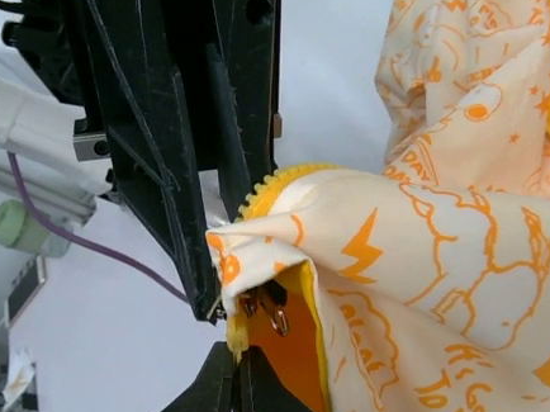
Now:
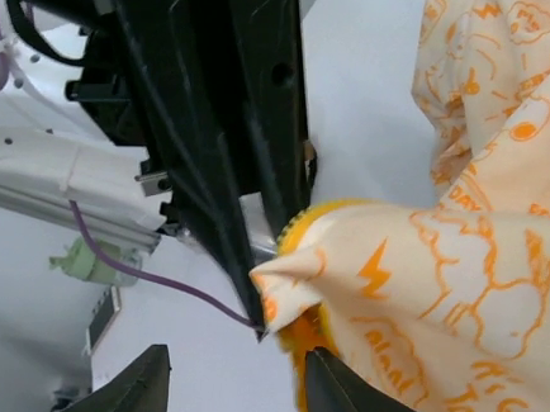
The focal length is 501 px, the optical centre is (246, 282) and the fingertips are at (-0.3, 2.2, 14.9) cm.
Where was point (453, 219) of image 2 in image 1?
[445, 192]
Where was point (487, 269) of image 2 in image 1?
[487, 249]
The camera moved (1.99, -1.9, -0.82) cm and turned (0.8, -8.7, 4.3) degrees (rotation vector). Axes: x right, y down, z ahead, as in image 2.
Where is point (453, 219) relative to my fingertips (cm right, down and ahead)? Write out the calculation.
In image 1: (445, 192)
Lens distortion: small
Corrected for the turn = (445, 192) rotated by (-0.8, 8.7, -4.3) degrees = (531, 174)
Parallax in x = 531 - 453 = 78 px
Pixels from centre = 531 - 246 = 285 px
Depth = (focal length × move right - pixels from centre × move ahead) / parallax = (501 × 1.99 - 285 × (-0.82)) / 78 = (996.99 - (-233.7)) / 78 = 1230.69 / 78 = 15.8 cm
Right of the camera = (x - centre x) × depth / focal length = (453 - 246) × 15.8 / 501 = 6.5 cm
Down from the camera = (y - centre y) × depth / focal length = (219 - 282) × 15.8 / 501 = -2.0 cm
From the fingertips = (right, down, depth) - fingertips = (6.5, -2.0, 15.8) - (-0.3, 2.2, 14.9) = (6.8, -4.2, 0.9) cm
Between the fingers? no
